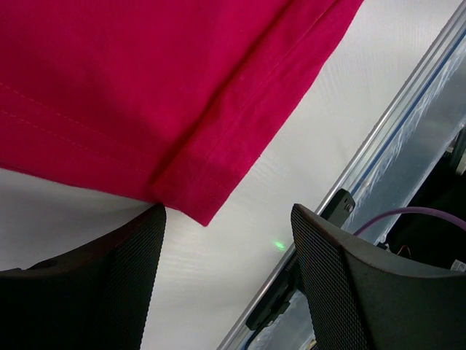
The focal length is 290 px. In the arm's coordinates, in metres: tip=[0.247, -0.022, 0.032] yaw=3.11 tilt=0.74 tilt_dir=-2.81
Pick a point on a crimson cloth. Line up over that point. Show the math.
Crimson cloth: at (146, 100)
Where the gripper would land: (218, 204)
Gap right in the image ~ -0.024 m
Gap up in the image ~ 0.060 m
Image right, in the arm's axes = (cos(yaw), sin(yaw)) = (cos(3.11), sin(3.11)) = (-1.000, 0.032)
Image up, in the arm's axes = (-sin(yaw), cos(yaw)) = (-0.032, -1.000)
Move = gap right * image right + gap up * image up = -0.024 * (-1.000, 0.032) + 0.060 * (-0.032, -1.000) = (0.022, -0.061) m
New position = tip + move = (0.247, -0.022) + (0.022, -0.061) = (0.269, -0.083) m
Distance to move = sqrt(0.022**2 + (-0.061)**2) = 0.065 m
Lined up already (within 0.02 m)? 0.065 >= 0.02, so no
